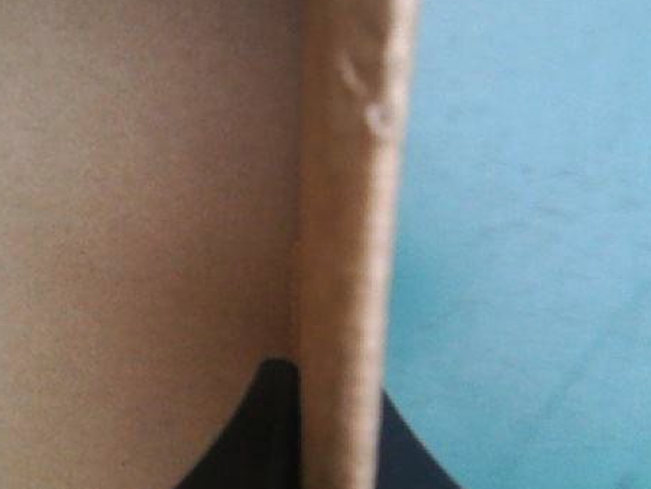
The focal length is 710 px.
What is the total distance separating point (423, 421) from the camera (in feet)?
0.589

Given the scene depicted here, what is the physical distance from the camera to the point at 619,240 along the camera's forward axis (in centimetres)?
17.6

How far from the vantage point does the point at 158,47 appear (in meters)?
0.145

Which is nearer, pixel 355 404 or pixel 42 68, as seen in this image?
pixel 355 404

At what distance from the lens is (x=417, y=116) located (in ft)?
0.547

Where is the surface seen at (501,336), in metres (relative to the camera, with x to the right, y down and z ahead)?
(0.043, 0.022, 0.178)

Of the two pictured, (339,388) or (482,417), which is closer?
(339,388)

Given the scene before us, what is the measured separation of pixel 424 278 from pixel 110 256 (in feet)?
0.240

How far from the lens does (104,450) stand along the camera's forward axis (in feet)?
0.554

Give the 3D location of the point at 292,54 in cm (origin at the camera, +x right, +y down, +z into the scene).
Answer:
(-0.7, -4.0, 14.7)

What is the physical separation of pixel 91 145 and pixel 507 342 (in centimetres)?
10.8

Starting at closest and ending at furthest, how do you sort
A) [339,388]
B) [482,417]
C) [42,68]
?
[339,388]
[42,68]
[482,417]

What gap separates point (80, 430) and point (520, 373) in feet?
0.349

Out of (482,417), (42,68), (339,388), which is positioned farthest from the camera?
(482,417)

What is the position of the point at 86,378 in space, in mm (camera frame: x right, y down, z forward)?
(-55, 31, 164)

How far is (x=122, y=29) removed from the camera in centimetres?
14.3

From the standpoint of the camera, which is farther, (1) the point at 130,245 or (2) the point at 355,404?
(1) the point at 130,245

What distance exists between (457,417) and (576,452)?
32 mm

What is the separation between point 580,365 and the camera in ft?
0.593

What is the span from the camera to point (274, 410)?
99 mm

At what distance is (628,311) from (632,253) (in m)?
0.014

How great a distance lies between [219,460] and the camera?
86 millimetres

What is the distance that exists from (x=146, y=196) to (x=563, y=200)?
9.8 centimetres
